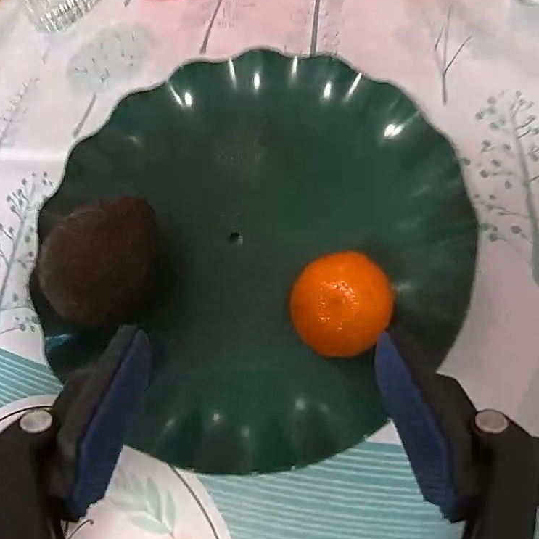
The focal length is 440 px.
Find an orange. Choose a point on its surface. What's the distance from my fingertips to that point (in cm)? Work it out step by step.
Where the fingertips would meet: pixel (265, 338), depth ~ 12.9 cm
Orange: pixel (340, 302), depth ~ 18.2 cm
Forward = object depth - fingertip depth = 18.2 - 12.9 = 5.3 cm
Right of the fingertips ~ 3.2 cm
Down from the fingertips ~ -0.1 cm
Straight-line distance = sqrt(forward**2 + right**2 + down**2) = sqrt(5.3**2 + 3.2**2 + (-0.1)**2) = 6.2 cm
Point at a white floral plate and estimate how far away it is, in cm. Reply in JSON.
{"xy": [173, 524], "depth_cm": 18.2}
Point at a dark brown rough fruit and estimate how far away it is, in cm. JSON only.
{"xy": [99, 259], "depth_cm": 19.3}
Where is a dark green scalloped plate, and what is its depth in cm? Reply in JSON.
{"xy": [281, 123], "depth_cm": 26.1}
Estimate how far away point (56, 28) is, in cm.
38.2
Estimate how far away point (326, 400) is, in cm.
18.9
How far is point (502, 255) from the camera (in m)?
0.213
